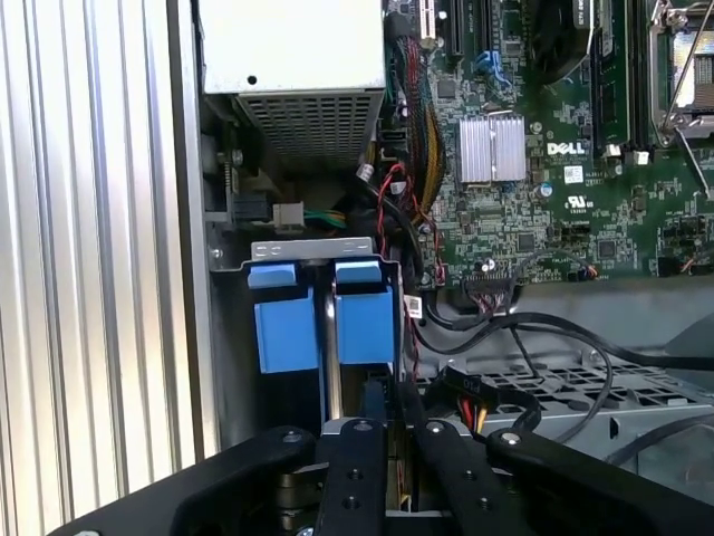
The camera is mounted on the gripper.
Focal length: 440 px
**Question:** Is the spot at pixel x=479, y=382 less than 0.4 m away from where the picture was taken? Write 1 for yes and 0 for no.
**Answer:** 1

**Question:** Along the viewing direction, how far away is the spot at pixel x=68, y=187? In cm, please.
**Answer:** The spot at pixel x=68, y=187 sits about 30.8 cm away.

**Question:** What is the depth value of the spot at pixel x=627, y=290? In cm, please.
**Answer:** That's 32.2 cm.

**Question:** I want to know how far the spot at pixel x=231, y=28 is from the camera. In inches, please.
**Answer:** Its depth is about 5.9 in.

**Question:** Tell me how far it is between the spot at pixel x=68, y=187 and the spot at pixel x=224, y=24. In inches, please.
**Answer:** roughly 8.9 in

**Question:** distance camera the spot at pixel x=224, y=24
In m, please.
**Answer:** About 0.148 m.

